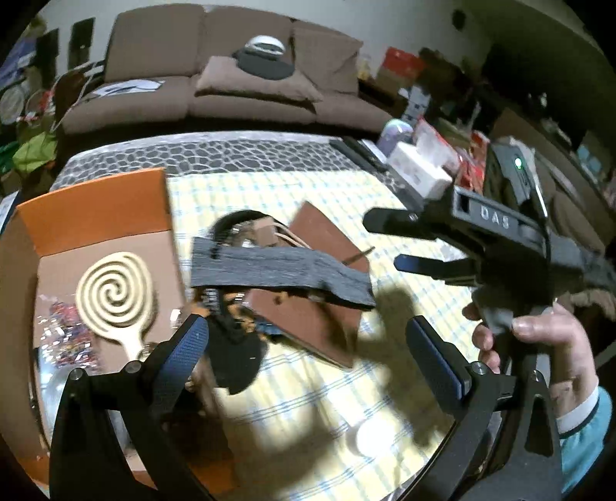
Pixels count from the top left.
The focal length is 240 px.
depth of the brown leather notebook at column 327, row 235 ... 31 cm
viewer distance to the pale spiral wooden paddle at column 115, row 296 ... 17 cm
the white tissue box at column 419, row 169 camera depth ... 54 cm
